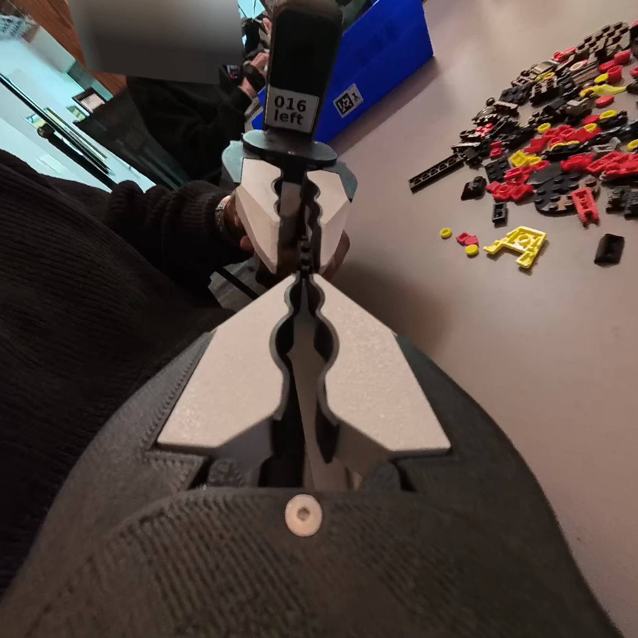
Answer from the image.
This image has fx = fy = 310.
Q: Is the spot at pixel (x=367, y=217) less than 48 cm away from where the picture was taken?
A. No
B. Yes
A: B
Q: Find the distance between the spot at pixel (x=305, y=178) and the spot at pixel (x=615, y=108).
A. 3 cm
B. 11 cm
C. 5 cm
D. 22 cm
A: D
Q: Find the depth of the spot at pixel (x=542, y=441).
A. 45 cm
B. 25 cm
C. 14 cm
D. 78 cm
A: C
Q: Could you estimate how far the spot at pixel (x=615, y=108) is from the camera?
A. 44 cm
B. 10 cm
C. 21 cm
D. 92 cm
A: C
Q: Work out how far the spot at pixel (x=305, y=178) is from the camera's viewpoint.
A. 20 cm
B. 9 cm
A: A
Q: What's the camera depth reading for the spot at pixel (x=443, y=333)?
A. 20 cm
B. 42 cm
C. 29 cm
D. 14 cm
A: A
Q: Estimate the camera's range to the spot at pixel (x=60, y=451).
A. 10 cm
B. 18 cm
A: B
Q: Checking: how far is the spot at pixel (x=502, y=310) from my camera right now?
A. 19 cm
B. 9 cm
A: A
